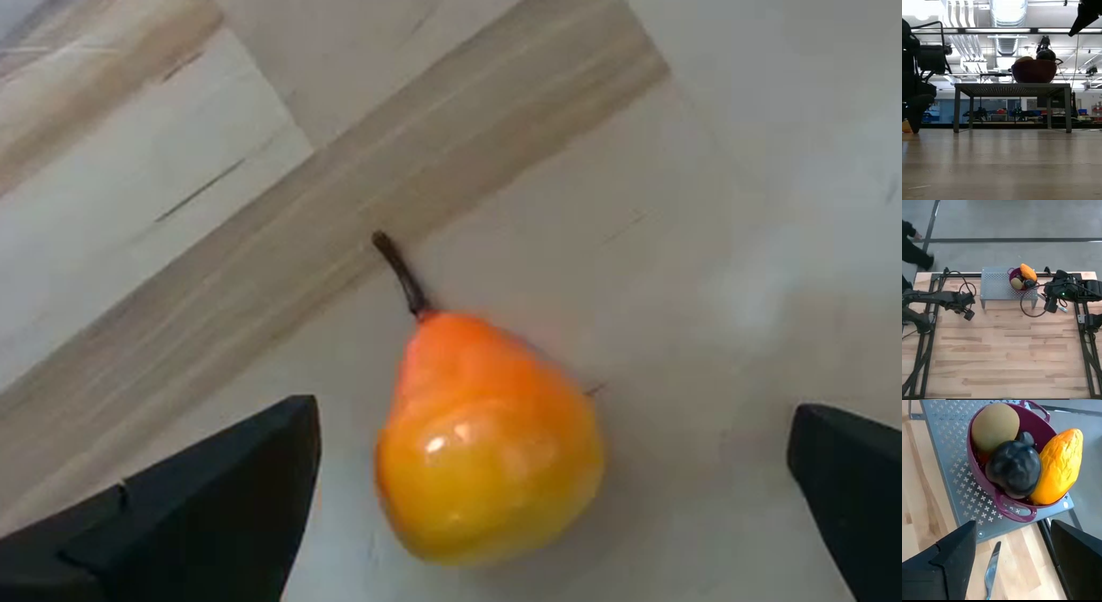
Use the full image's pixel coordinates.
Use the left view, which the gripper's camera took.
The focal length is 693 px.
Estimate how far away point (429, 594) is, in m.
0.118
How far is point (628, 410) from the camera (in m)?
0.110
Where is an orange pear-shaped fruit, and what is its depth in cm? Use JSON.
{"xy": [489, 438], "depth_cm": 8.8}
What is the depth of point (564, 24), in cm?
10.3
